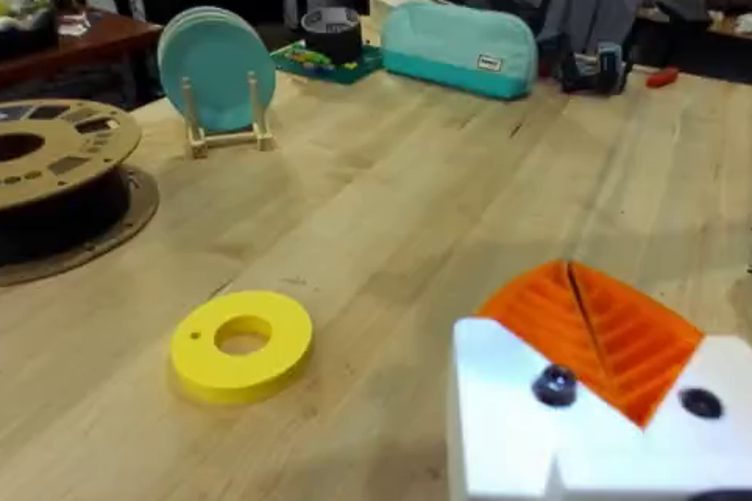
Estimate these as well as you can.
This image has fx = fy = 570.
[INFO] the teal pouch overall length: 0.221 m
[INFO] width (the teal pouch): 0.100 m
